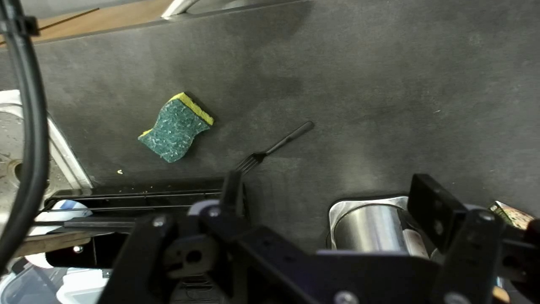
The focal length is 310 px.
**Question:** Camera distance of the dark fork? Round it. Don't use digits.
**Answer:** Fifty-five centimetres.

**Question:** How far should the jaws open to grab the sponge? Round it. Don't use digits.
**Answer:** Seven centimetres.

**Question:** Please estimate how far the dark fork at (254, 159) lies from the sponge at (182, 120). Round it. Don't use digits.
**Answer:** Fourteen centimetres.

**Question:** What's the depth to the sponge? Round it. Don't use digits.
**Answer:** Forty-nine centimetres.

